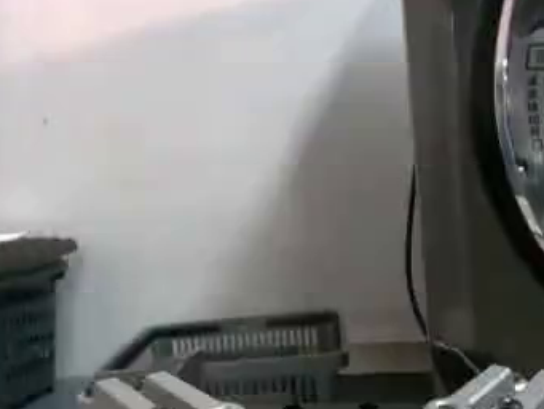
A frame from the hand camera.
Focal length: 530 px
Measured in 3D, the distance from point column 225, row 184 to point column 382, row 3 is 0.6 metres.
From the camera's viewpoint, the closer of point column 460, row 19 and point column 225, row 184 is point column 460, row 19.
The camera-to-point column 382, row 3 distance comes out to 1.3 metres.
